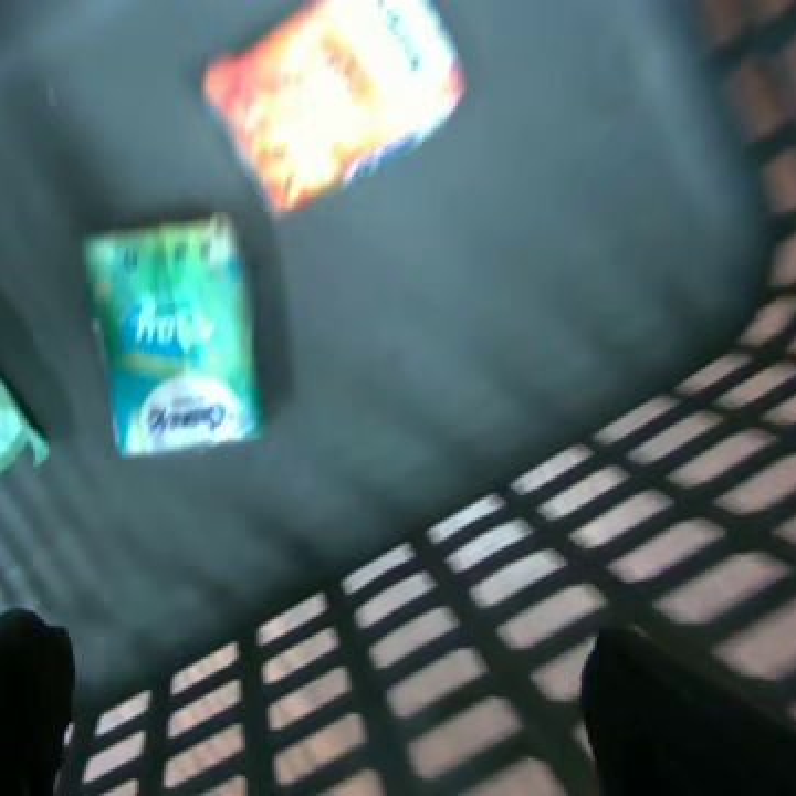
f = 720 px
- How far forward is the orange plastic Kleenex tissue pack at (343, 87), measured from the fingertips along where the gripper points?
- It's 18.3 centimetres.
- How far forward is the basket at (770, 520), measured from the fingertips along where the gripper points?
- It's 8.1 centimetres.
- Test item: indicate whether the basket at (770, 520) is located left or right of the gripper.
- Easy: right.
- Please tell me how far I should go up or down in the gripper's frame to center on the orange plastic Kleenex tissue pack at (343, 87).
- It's 6.1 centimetres up.
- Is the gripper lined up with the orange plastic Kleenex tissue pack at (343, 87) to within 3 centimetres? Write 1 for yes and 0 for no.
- 0
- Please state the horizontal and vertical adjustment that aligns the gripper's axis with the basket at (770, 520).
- Move 11.7 centimetres right and 3.6 centimetres down.
